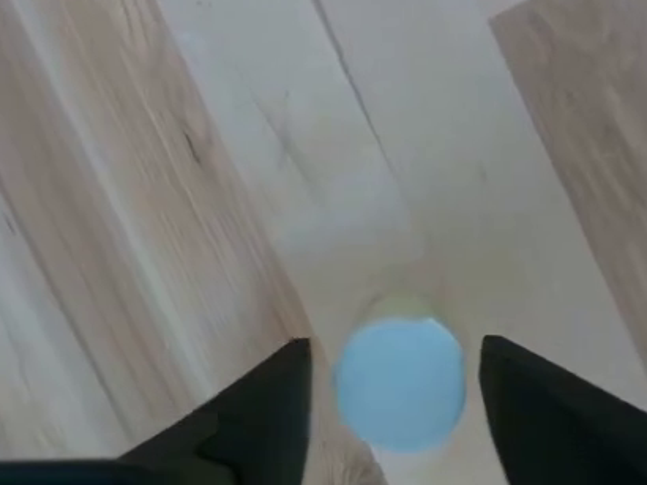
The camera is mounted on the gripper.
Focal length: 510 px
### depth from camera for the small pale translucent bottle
10.0 cm

